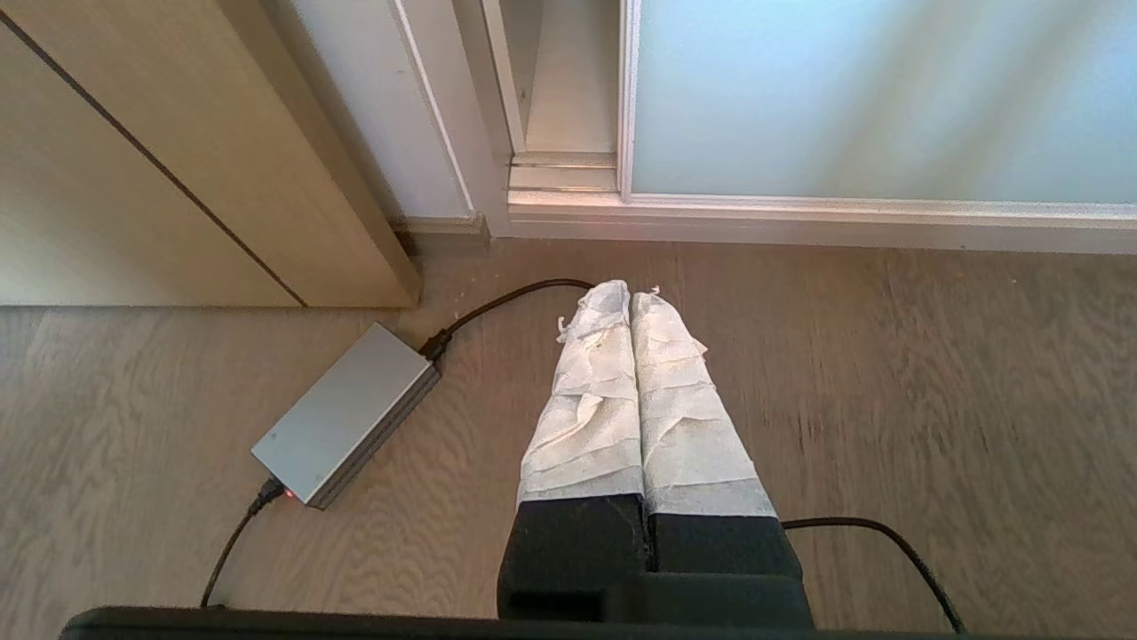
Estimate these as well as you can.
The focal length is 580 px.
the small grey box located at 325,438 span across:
11 centimetres.
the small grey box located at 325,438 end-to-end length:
21 centimetres.
